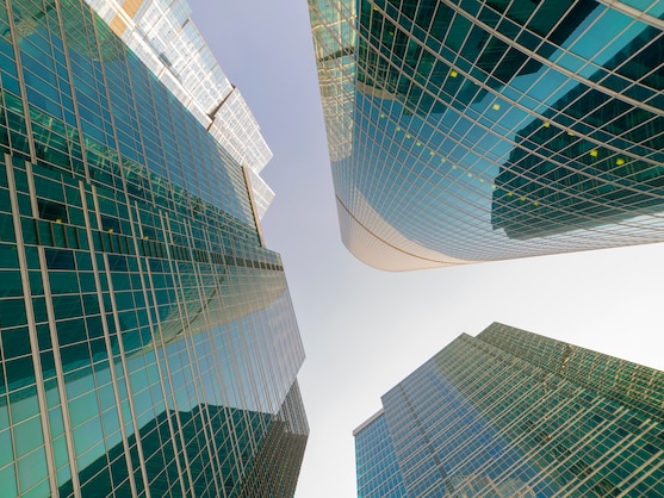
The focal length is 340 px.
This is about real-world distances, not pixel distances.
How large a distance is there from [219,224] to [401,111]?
33.9 meters

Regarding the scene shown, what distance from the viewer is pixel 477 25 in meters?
22.3

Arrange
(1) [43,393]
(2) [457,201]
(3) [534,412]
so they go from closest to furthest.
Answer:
(1) [43,393] → (2) [457,201] → (3) [534,412]

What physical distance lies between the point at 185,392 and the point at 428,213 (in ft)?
177

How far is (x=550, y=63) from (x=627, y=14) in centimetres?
525

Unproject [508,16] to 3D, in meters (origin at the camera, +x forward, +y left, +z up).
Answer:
(20.31, -10.74, 14.17)

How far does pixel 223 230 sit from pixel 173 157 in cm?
1495

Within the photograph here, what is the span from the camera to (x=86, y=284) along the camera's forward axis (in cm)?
2185

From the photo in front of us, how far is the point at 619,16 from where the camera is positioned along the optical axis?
16522mm

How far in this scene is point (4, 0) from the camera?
71.9 feet

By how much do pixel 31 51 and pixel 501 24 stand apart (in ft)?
103

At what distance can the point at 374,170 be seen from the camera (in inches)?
2486

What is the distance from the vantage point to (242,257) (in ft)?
207

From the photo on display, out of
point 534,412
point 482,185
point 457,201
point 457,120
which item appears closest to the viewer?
point 457,120

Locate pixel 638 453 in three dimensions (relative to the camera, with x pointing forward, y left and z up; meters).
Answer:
(49.01, -45.29, -30.18)

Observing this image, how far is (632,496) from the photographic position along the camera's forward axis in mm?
44363

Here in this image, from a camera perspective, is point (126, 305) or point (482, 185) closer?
point (126, 305)

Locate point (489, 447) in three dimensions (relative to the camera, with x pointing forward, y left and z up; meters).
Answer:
(71.60, -33.70, -42.42)

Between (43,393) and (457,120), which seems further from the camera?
(457,120)

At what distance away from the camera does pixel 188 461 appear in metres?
28.6

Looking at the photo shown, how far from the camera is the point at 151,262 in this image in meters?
30.9

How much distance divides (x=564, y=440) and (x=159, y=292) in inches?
2858

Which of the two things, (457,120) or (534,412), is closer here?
(457,120)
